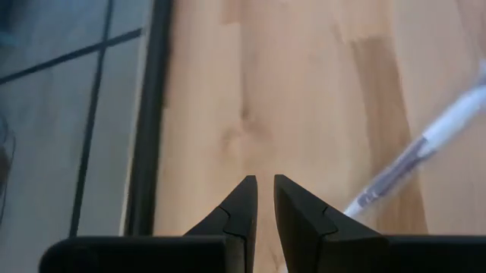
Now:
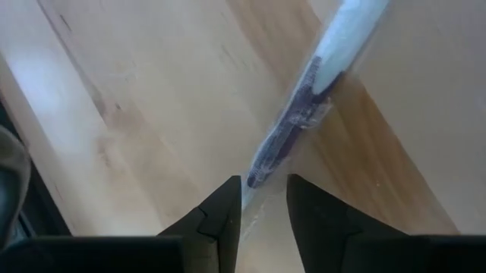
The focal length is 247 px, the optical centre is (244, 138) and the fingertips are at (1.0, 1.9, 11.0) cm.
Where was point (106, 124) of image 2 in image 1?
[242, 125]
